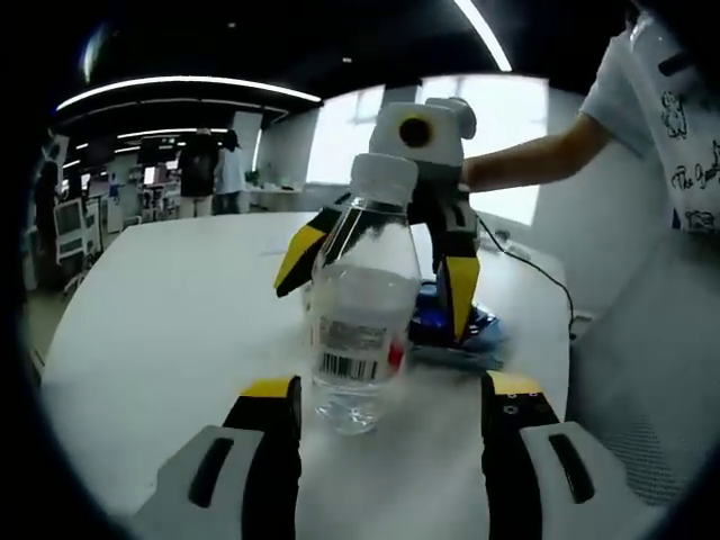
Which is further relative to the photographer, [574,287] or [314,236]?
[574,287]

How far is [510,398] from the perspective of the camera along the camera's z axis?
0.249 ft

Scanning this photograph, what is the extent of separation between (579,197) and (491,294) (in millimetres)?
2160

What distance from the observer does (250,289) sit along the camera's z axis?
0.314 metres

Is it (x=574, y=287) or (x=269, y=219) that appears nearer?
(x=269, y=219)

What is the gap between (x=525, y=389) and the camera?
0.079 meters

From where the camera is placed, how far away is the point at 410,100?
8.436ft

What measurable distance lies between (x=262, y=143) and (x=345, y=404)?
6.372 metres

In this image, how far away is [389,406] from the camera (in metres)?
0.177

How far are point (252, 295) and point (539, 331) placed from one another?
46.0 centimetres

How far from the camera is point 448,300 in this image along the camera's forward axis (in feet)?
0.428

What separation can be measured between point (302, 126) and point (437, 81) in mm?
2990

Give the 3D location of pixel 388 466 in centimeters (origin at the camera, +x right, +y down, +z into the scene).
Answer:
(0.4, 12.7, 12.3)

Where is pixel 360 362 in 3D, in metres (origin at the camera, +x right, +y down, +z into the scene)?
(-0.011, 0.042, 0.111)

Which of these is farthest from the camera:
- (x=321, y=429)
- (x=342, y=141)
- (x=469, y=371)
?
(x=342, y=141)

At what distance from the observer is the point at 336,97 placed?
3364 mm

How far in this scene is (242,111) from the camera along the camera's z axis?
3.648 meters
